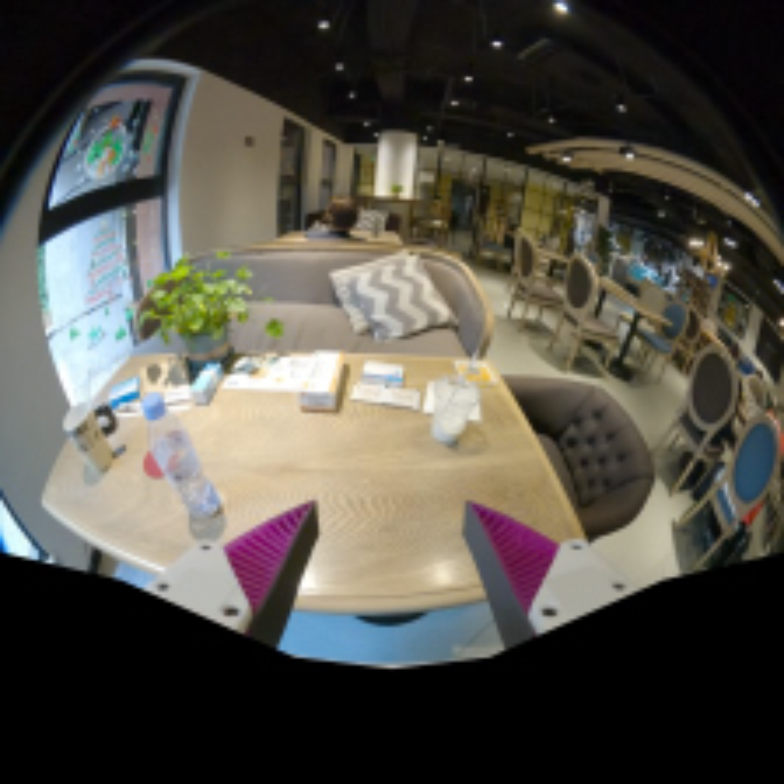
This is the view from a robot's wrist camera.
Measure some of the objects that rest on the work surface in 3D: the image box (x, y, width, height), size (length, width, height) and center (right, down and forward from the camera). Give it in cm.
- clear plastic bottle: [144, 392, 80, 147], [6.7, 5.6, 21.5], [-28.1, 11.5, 32.5] cm

